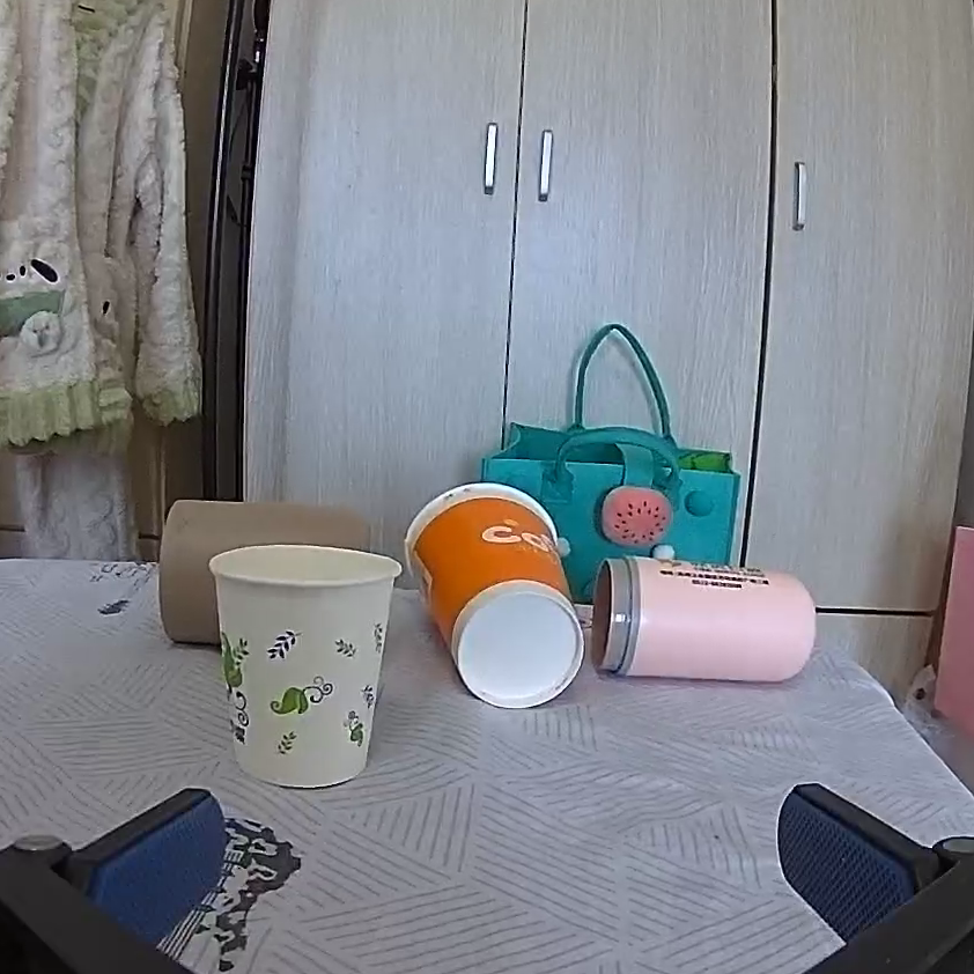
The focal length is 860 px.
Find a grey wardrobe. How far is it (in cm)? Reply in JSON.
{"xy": [581, 73], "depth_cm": 98.8}
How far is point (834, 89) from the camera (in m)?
0.996
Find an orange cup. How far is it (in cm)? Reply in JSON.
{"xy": [485, 543], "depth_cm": 42.6}
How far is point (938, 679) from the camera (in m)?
1.047
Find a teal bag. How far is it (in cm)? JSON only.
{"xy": [619, 491], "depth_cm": 93.1}
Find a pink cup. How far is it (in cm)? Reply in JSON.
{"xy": [658, 615], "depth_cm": 41.6}
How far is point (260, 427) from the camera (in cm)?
111.2
